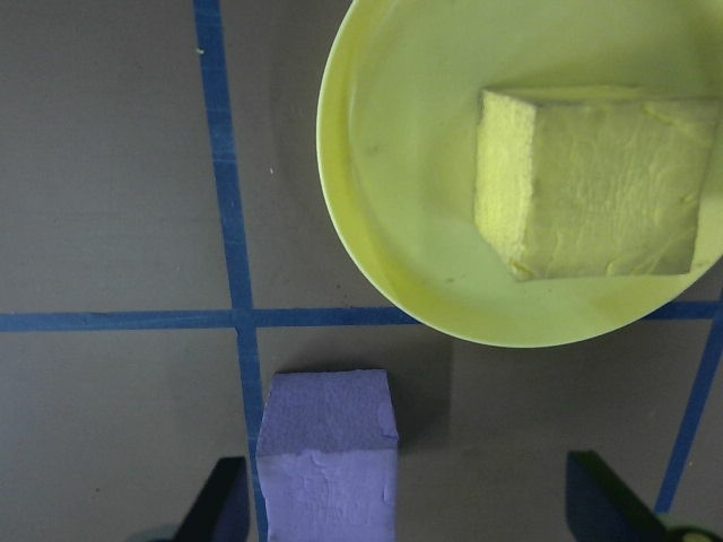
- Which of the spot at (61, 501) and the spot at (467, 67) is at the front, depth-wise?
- the spot at (467, 67)
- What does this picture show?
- It shows a gripper's view of a gray surface marked with blue lines, with one block in a round yellow dish and another block beside the dish.
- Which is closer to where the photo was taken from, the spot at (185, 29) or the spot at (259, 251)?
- the spot at (185, 29)
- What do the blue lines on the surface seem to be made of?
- Adhesive tape
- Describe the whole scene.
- A round, yellow dish sits at the upper right with a yellow block inside it, and a purple block sits on the gray surface at the lower left of the dish. Blue lines cross the surface, and some run beneath the dish. Two dark gripper fingers poke in at the bottom of the view, one on either side.
